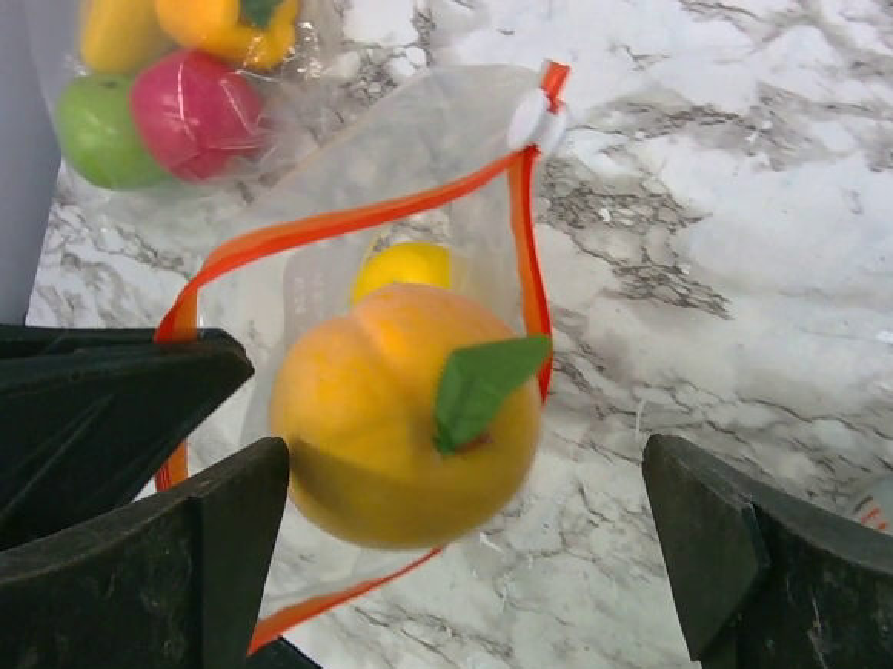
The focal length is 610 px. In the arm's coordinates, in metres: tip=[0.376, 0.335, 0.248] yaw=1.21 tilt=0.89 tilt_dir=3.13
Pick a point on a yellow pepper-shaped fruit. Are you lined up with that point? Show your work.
Yellow pepper-shaped fruit: pixel (251, 34)
Where the gripper would land, going straight down: (466, 446)
Offset right in the image ~ -0.229 m
Offset up in the image ~ 0.220 m
Image right, in the arm's axes = (cos(yaw), sin(yaw)) = (cos(1.21), sin(1.21)) = (0.353, 0.936)
Image up, in the arm's axes = (-sin(yaw), cos(yaw)) = (-0.936, 0.353)
Move = offset right * image right + offset up * image up = -0.229 * (0.353, 0.936) + 0.220 * (-0.936, 0.353) = (-0.287, -0.137) m
New position = tip + move = (0.376, 0.335) + (-0.287, -0.137) = (0.089, 0.198) m
Distance to move = sqrt((-0.287)**2 + (-0.137)**2) = 0.318 m
Lined up (within 0.02 m)? 0.318 >= 0.02, so no
